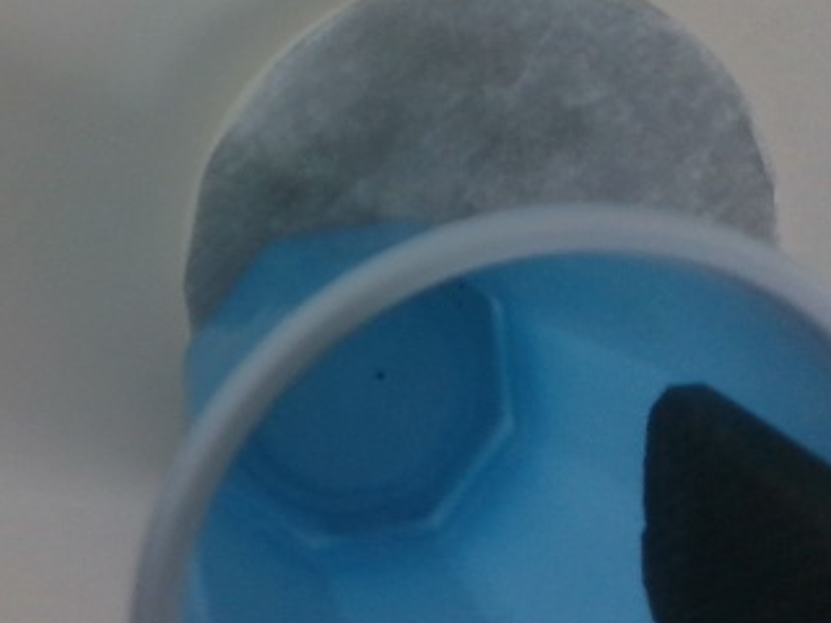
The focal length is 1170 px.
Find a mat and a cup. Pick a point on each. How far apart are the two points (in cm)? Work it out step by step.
Mat: pixel (492, 89), depth ≈ 18.3 cm
Cup: pixel (468, 478), depth ≈ 19.0 cm
Offset across the image ≈ 6.2 cm
Depth offset = 19.0 − 18.3 = 0.7 cm
Straight-line distance = √(offset across the image² + depth offset²) = √(6.2² + 0.7²) = 6.2 cm
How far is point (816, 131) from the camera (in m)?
0.19
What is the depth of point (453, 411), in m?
0.19
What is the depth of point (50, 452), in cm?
17.5
